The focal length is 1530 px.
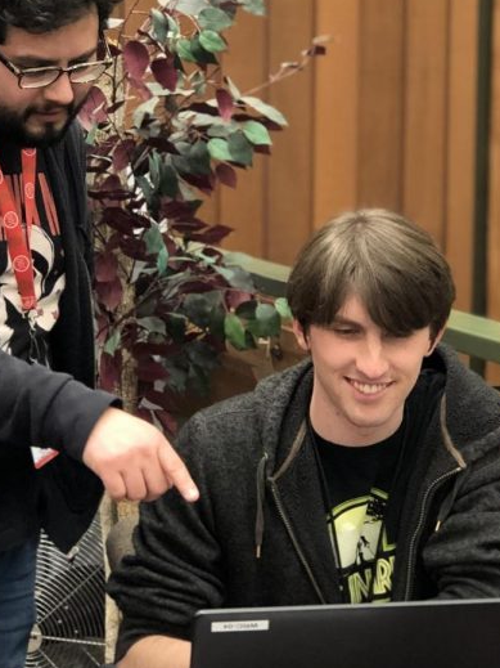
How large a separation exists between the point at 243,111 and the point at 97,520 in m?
0.88

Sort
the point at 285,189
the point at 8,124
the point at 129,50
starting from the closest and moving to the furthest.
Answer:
the point at 8,124 → the point at 129,50 → the point at 285,189

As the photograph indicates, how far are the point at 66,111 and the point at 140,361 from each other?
48.5 inches

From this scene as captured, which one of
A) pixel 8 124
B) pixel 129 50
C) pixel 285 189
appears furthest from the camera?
pixel 285 189

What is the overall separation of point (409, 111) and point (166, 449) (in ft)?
11.0

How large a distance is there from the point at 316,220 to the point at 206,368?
1.67 m

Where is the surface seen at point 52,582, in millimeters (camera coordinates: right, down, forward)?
(-398, 498, 3094)

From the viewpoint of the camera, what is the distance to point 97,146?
2.83 meters

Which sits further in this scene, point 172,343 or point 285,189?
point 285,189

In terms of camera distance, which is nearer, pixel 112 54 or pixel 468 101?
pixel 112 54

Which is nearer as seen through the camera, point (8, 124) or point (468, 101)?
point (8, 124)

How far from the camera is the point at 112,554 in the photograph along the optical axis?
2360 millimetres

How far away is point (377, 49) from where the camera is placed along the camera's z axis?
4.66 metres

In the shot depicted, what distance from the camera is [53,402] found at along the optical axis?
1.51 metres

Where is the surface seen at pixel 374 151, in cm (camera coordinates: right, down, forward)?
(38, -56, 470)

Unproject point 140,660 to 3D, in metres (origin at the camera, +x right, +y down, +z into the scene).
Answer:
(-0.13, 0.37, 1.77)

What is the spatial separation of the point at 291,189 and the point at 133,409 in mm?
1812

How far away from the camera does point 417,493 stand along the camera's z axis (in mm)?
1871

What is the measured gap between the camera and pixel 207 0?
8.95ft

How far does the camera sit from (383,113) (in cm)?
469

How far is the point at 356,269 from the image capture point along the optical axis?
1.81 m

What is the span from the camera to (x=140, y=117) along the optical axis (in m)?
2.81

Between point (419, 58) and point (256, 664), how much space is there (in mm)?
3499
